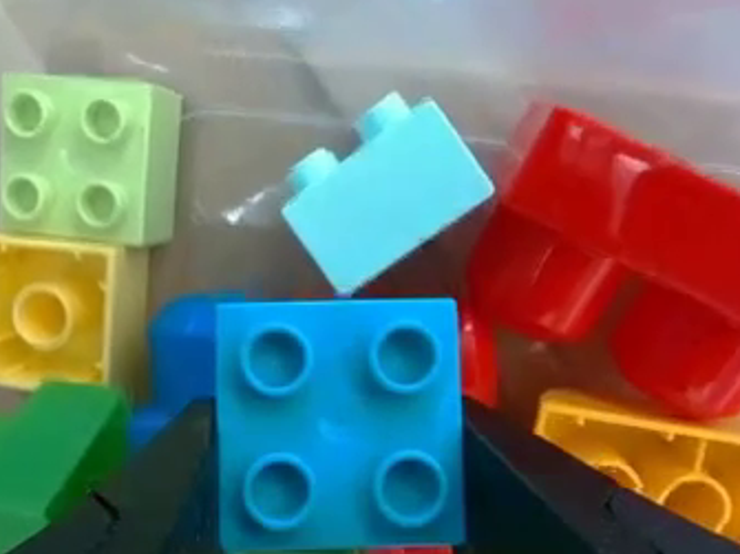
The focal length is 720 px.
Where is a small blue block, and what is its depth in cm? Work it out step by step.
Location: (336, 367)
Endpoints: (336, 300), (343, 547)
Size in pixels = √((343 - 336)² + (547 - 300)²) = 247 px
Physical size ≈ 3.2 cm
Distance from the camera = focal length × physical size / size in pixels = 720 × 3.2 / 247 = 9.3 cm
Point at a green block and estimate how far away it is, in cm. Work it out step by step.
Location: (87, 124)
Endpoints: (0, 154), (176, 165)
Size in pixels = √((176 - 0)² + (165 - 154)²) = 176 px
Physical size ≈ 3.5 cm
Distance from the camera = focal length × physical size / size in pixels = 720 × 3.5 / 176 = 14.3 cm
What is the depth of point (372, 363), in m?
0.091
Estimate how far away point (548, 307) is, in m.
0.130
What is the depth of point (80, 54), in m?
0.161
